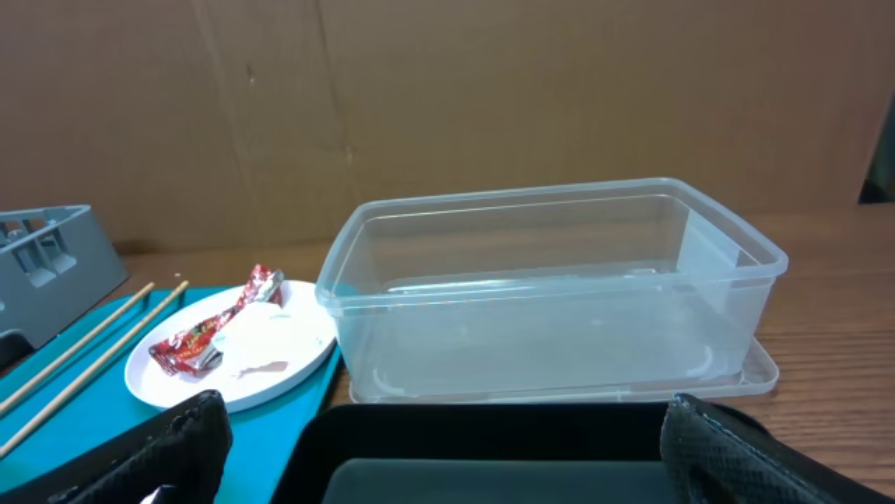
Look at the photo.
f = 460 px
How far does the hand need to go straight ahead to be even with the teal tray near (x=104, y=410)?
The teal tray near (x=104, y=410) is 20.7 cm ahead.
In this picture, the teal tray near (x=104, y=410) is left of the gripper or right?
Left, judging by the image.
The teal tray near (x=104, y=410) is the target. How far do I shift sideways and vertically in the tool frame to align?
Move the gripper 28.0 cm left and 20.2 cm down.
